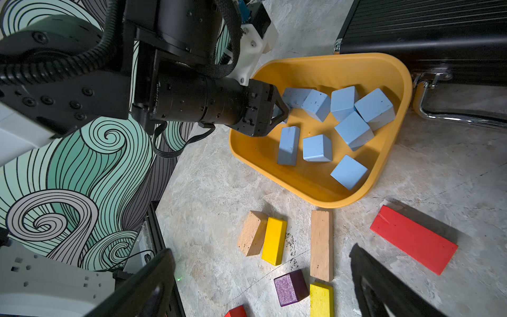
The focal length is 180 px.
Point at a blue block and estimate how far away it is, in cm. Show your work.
Location: (317, 149)
Edges: (303, 148), (331, 148)
Apparent size = 331 - 303 = 28 px
Physical size ≈ 3.8 cm
Distance = focal length * physical size / apparent size = 180 * 3.8 / 28 = 24.4 cm
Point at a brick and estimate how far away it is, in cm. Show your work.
Location: (352, 129)
Edges: (344, 119), (365, 143)
Apparent size = sqrt((365 - 344)^2 + (143 - 119)^2) = 32 px
Physical size ≈ 3.8 cm
Distance = focal length * physical size / apparent size = 180 * 3.8 / 32 = 21.4 cm
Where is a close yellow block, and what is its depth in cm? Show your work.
Location: (277, 226)
Edges: (264, 239), (284, 243)
Apparent size = sqrt((284 - 264)^2 + (243 - 239)^2) = 20 px
Physical size ≈ 3.0 cm
Distance = focal length * physical size / apparent size = 180 * 3.0 / 20 = 27.0 cm
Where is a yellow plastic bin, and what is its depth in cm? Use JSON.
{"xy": [370, 70], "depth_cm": 20.5}
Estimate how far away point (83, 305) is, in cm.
30.0
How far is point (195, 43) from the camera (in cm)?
15.3
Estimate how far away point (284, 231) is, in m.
0.27
